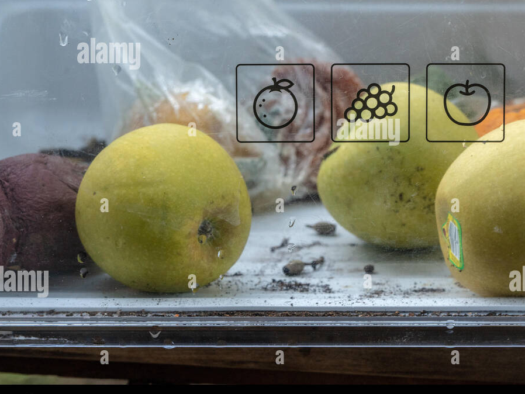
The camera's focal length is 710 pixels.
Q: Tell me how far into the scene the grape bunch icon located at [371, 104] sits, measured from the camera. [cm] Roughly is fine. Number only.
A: 29
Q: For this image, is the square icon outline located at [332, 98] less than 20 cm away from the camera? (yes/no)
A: No
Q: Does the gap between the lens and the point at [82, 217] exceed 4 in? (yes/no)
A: Yes
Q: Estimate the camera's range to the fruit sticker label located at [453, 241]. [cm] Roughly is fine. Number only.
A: 28
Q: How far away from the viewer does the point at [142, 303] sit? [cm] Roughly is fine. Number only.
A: 28
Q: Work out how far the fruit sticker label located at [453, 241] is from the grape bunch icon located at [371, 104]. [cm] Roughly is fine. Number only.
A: 6
